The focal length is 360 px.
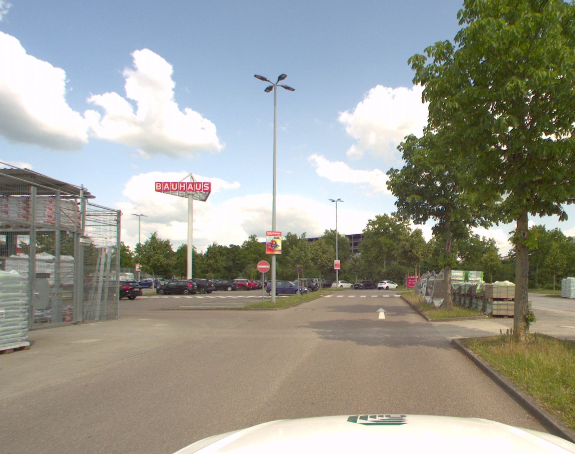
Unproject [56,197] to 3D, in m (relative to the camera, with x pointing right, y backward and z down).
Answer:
(-7.55, -14.85, -0.83)

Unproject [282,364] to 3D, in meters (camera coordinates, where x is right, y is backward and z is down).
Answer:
(-0.06, -6.39, 2.42)

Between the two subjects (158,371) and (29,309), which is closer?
(158,371)

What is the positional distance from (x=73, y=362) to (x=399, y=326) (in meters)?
7.97

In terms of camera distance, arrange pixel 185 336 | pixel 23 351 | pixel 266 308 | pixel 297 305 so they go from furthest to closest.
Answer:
pixel 297 305
pixel 266 308
pixel 185 336
pixel 23 351

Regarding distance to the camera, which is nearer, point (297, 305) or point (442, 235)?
point (442, 235)

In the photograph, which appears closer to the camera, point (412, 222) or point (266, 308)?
point (412, 222)

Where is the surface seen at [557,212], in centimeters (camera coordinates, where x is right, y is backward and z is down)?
(564, -663, -38)

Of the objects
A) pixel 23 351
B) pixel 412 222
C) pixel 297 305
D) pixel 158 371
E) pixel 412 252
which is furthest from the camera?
pixel 412 252

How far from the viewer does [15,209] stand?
49.5ft

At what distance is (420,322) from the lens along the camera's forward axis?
11.3m

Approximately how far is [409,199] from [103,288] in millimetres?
11631

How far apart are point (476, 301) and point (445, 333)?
5.47 m

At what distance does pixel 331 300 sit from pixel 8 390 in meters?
21.1

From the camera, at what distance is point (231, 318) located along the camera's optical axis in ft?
48.0

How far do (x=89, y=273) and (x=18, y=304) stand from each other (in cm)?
545

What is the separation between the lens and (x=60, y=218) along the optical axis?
1516 cm

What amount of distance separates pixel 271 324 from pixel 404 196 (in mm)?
6703

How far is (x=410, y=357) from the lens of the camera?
20.4ft

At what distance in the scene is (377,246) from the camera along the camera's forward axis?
7267 cm

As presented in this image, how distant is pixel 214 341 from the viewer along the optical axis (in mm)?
9220

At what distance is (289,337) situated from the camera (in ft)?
30.6

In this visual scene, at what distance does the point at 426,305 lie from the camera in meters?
15.8
